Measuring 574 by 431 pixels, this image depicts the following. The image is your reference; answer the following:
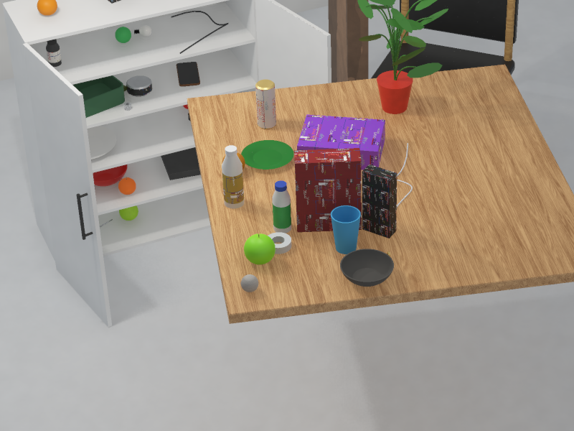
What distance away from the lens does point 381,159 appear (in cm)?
420.2

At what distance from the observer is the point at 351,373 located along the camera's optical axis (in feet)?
15.86

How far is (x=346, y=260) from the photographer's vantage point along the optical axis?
3.79 metres

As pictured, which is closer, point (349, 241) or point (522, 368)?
point (349, 241)

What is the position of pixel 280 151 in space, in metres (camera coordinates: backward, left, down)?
(-4.237, 0.019, -0.172)

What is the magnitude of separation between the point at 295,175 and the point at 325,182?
0.08 meters

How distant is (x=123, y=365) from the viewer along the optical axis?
4897 mm

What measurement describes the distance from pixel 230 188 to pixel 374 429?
102.5cm

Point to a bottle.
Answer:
(232,179)

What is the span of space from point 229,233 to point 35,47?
1.48 m

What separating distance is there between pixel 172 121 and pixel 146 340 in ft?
2.69

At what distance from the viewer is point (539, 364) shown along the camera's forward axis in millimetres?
4838

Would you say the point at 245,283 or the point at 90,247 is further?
the point at 90,247

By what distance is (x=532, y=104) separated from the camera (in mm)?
6059

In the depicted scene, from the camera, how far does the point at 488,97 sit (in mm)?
4439

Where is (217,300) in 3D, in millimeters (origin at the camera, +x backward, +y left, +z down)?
(-5142, 231, 280)

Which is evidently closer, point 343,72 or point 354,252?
point 354,252

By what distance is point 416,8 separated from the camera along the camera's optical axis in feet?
13.73
